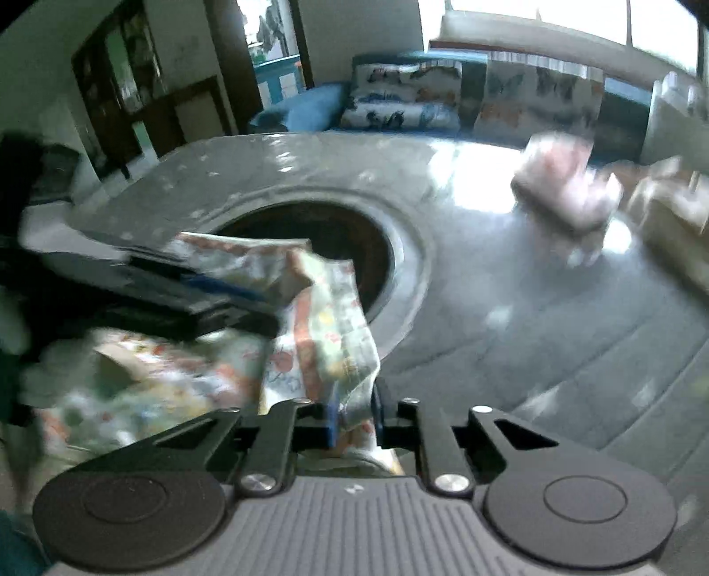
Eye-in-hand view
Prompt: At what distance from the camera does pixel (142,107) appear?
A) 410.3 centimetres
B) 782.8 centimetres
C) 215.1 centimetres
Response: C

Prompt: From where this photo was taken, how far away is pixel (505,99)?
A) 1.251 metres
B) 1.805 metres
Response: A

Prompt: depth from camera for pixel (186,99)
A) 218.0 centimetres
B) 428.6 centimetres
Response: A

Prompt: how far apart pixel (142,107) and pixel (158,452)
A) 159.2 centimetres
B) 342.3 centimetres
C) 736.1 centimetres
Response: B

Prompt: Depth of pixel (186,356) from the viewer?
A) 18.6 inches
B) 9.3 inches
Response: B

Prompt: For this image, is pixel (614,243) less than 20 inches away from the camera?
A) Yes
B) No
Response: A

